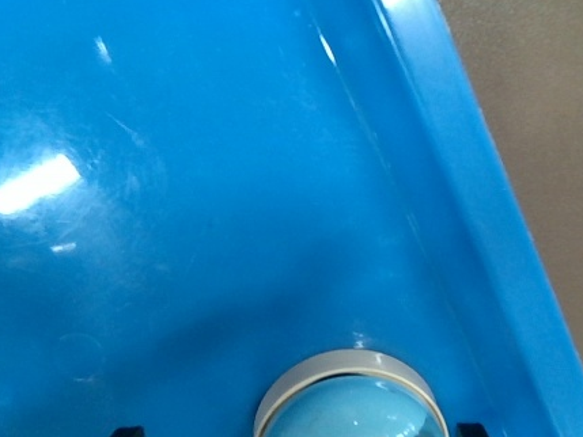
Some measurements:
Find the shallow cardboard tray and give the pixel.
no shallow cardboard tray visible
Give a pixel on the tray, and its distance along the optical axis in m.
(170, 187), 0.157 m
